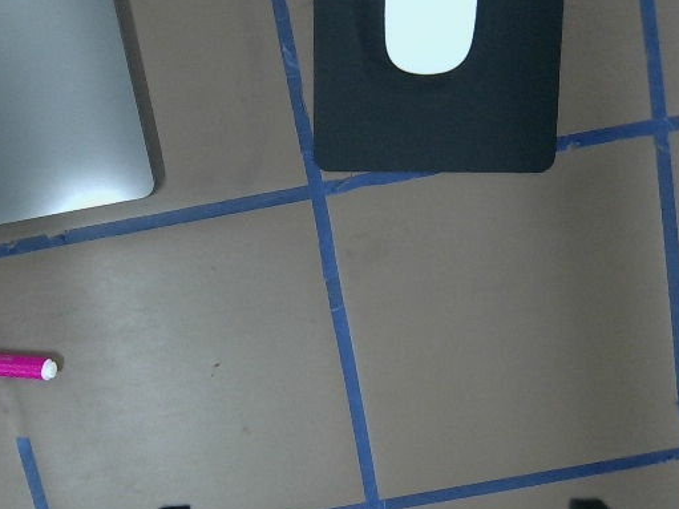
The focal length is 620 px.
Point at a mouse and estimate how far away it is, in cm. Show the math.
Pixel: (433, 21)
Opposite edges: (384, 25), (475, 25)
Span in the image = 475 - 384 = 91 px
Real span ~ 5.8 cm
Depth = focal length * real span / span in the image = 620 * 5.8 / 91 = 39.5 cm
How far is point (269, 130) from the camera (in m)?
0.42
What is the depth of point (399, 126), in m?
0.42
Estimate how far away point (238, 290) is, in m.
0.43
